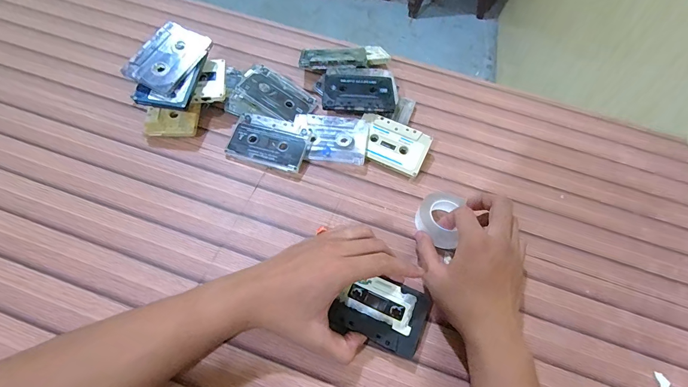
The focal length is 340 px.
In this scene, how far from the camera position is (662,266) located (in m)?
0.40

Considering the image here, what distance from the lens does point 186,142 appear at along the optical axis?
1.465 ft

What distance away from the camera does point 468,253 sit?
1.046 ft

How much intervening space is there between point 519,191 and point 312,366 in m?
0.34

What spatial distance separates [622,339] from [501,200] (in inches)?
7.74

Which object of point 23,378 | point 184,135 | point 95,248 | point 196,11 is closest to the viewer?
point 23,378

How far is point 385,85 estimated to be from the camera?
0.48m

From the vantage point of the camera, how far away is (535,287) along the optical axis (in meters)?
0.38

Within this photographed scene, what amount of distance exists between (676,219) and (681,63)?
335 mm

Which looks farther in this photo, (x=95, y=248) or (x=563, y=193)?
(x=563, y=193)

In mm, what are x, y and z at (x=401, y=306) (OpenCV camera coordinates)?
(57, 112, 338)

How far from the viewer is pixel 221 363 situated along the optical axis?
12.09 inches

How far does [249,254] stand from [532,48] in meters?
1.48

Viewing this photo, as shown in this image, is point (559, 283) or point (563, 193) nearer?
point (559, 283)

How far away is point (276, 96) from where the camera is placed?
484mm

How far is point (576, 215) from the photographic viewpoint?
433 millimetres

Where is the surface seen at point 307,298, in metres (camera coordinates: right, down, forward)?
(-0.031, 0.088, 0.286)

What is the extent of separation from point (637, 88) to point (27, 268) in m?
1.01

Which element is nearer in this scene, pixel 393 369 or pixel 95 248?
pixel 393 369

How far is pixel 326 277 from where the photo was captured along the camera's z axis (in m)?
0.29

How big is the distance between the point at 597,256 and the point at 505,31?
185.6 cm

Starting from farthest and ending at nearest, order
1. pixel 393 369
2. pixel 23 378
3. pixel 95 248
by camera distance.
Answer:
pixel 95 248, pixel 393 369, pixel 23 378

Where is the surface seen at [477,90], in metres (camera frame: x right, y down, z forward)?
(0.216, -0.167, 0.551)
